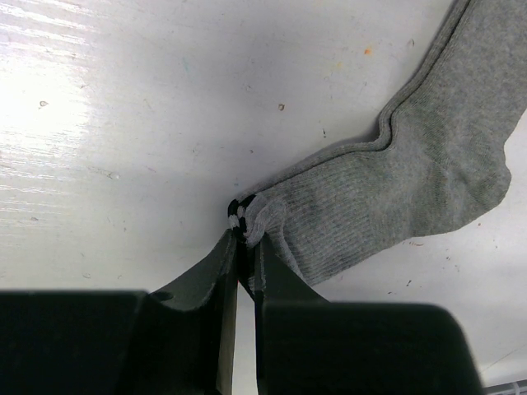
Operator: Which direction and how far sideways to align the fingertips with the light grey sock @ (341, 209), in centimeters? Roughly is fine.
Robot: 5 cm right
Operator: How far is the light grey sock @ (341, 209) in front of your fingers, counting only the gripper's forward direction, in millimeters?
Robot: Roughly 23 mm
